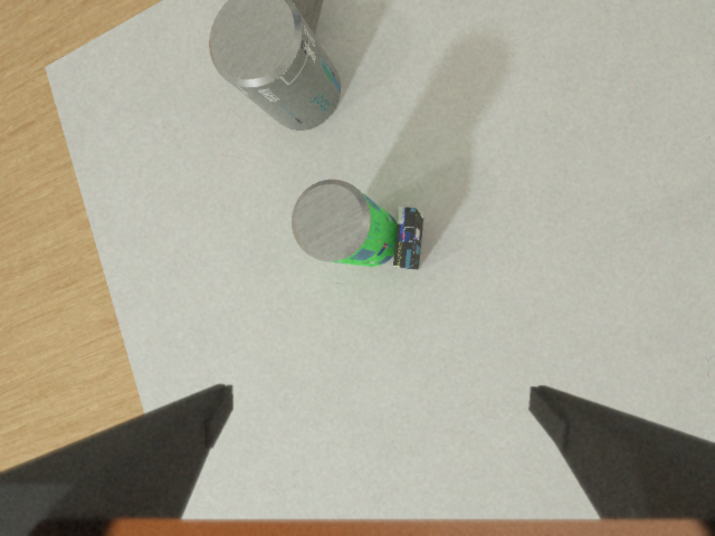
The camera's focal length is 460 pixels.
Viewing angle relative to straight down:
14°
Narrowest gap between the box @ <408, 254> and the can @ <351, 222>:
0.5 cm
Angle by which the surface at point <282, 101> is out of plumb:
0°
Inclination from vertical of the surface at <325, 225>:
90°
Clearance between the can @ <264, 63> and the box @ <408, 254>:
12.0 cm
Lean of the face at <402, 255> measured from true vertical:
90°
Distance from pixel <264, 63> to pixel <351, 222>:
14.1 cm
